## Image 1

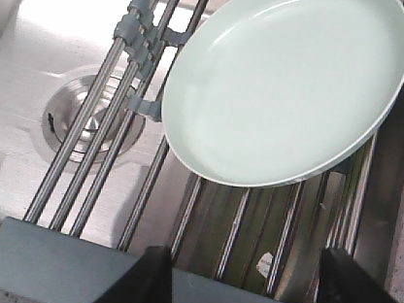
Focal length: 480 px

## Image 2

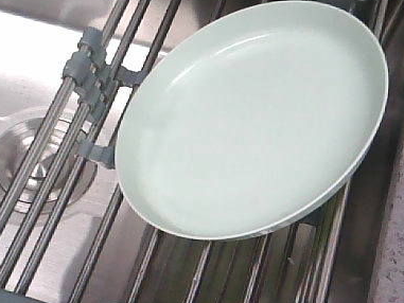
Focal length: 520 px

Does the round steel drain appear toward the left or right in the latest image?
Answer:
left
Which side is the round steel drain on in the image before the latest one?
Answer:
left
